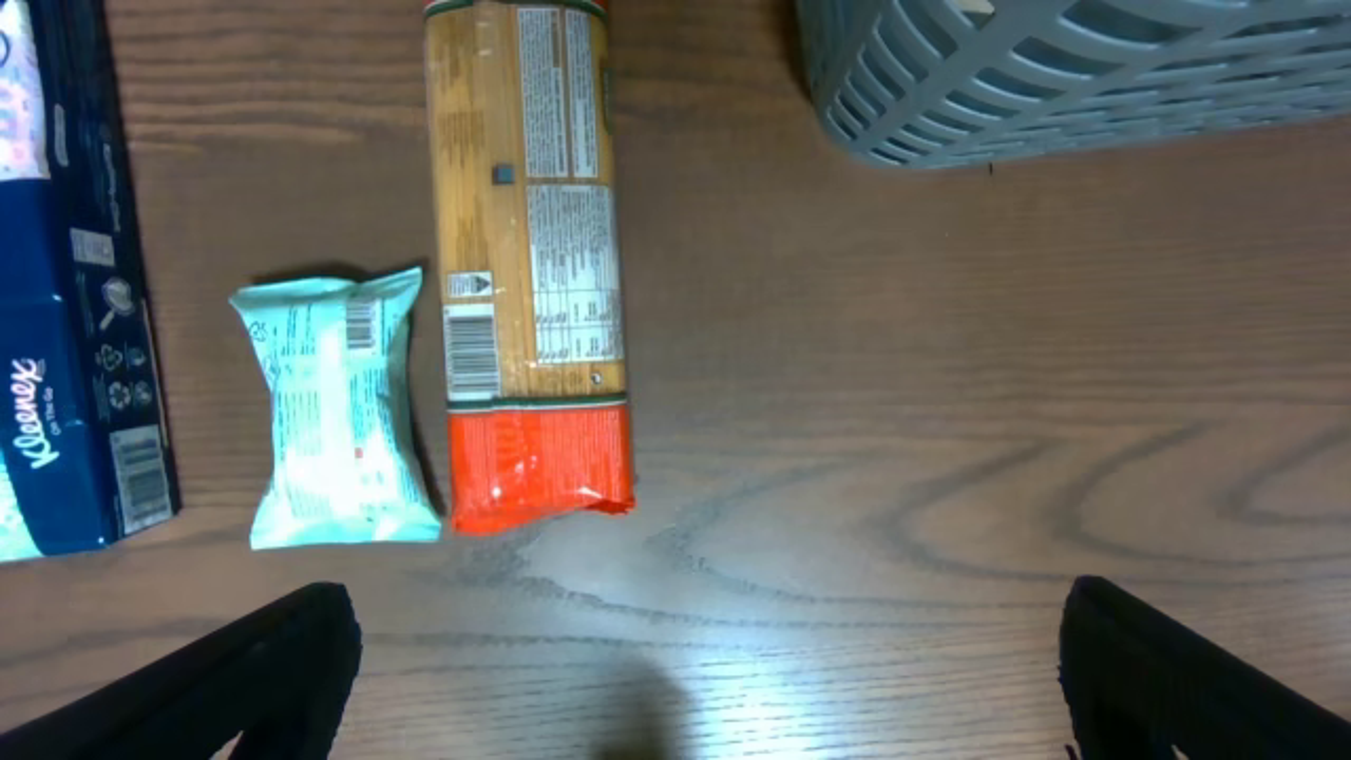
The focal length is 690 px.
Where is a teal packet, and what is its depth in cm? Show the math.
Location: (326, 324)
Opposite edges: (325, 280), (345, 543)
Size in pixels = √((345 - 325)² + (543 - 280)²) = 264 px
Real size ≈ 12.2 cm
Distance = focal length · real size / size in pixels = 690 · 12.2 / 264 = 31.9 cm
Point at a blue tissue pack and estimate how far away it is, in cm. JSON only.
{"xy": [91, 488], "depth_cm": 28.3}
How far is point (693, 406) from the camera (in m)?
0.35
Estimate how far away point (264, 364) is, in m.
0.30
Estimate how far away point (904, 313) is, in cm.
35.3
